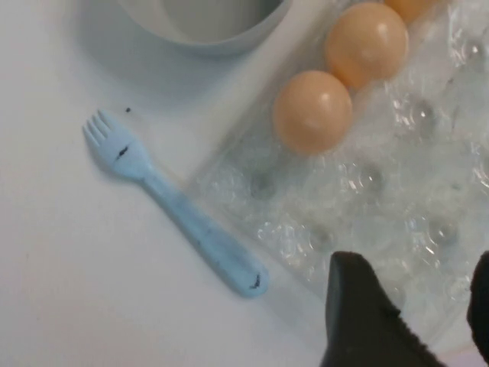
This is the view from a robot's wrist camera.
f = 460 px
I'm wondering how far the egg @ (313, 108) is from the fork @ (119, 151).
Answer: Measured in 3D, the distance from the fork @ (119, 151) to the egg @ (313, 108) is 5.9 inches.
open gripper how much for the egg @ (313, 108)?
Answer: A grasp on the egg @ (313, 108) requires a jaw opening of about 1.8 inches.
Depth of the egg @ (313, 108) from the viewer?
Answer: The z-distance from the camera to the egg @ (313, 108) is 10.0 inches.
